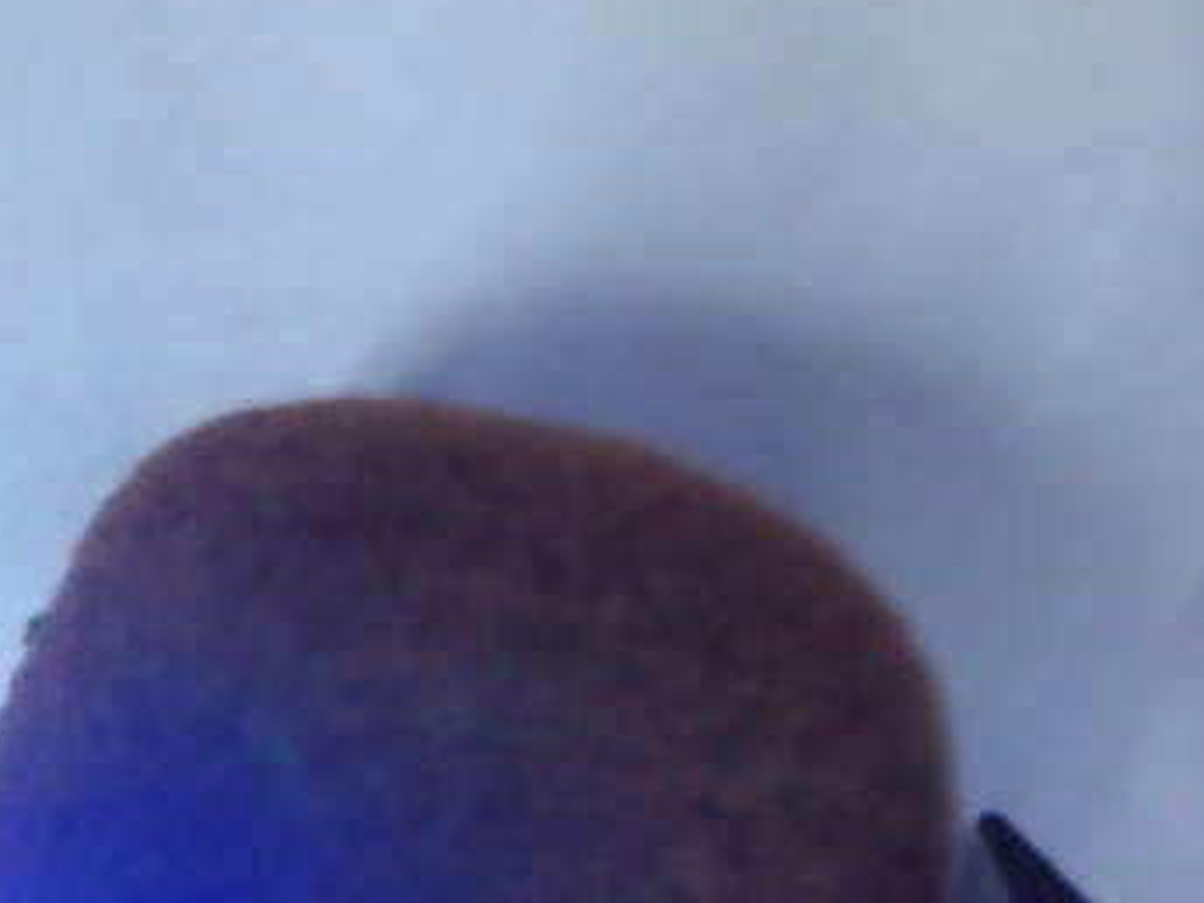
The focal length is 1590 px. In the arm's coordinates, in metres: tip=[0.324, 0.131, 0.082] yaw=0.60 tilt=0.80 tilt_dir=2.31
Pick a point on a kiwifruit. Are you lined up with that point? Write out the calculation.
Kiwifruit: at (456, 740)
Going straight down, the gripper lands at: (362, 836)
Offset right in the picture ≈ 0.006 m
Offset up in the picture ≈ 0.005 m
Picture right, in the arm's axes = (cos(yaw), sin(yaw)) = (cos(0.60), sin(0.60)) = (0.825, 0.565)
Picture up, in the arm's axes = (-sin(yaw), cos(yaw)) = (-0.565, 0.825)
Move = offset right × picture right + offset up × picture up = 0.006 × (0.825, 0.565) + 0.005 × (-0.565, 0.825) = (0.002, 0.008) m
Target = tip + move = (0.324, 0.131) + (0.002, 0.008) = (0.326, 0.139) m
Distance to move = √(0.002² + 0.008²) = 0.008 m
Lined up (within 0.02 m)? 0.008 < 0.02, so yes
